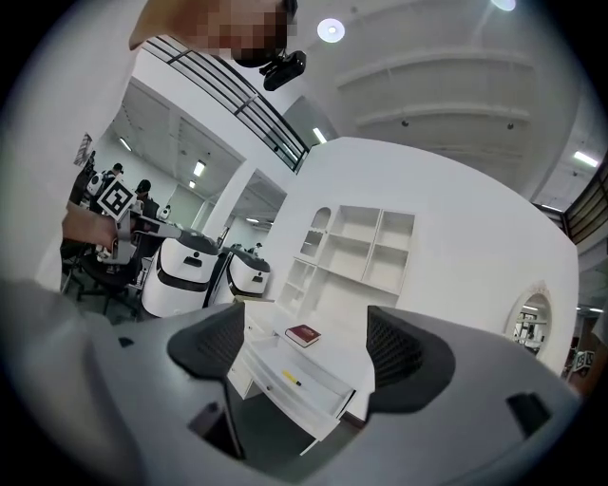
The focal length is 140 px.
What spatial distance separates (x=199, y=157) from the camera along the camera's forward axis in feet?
8.89

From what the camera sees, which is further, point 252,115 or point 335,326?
point 252,115

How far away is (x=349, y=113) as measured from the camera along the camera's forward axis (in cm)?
363.6

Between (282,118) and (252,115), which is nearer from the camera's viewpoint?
(252,115)

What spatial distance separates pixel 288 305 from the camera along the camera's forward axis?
4.627 feet

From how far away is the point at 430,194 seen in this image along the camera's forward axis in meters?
1.10

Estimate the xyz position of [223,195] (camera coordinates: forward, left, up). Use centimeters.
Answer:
(188.4, 117.0, 63.8)

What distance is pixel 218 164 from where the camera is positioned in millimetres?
2809

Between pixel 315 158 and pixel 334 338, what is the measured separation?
283.8 cm

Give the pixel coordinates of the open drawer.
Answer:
(309,411)

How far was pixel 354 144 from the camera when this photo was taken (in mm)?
2069

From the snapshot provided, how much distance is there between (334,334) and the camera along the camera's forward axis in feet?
3.58

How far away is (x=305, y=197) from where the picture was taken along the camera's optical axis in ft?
7.34

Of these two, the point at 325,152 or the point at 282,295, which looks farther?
the point at 325,152

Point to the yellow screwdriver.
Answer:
(293, 379)

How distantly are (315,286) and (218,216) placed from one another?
1.63 meters

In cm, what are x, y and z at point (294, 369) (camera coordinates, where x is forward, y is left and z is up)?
(64.1, 5.0, -74.2)

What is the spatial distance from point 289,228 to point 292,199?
0.59 metres

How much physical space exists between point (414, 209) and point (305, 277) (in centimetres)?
135.1
